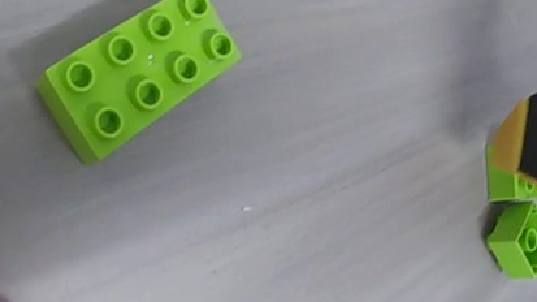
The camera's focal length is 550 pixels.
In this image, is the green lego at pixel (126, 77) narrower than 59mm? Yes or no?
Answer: Yes.
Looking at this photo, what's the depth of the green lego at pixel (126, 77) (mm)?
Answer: 164
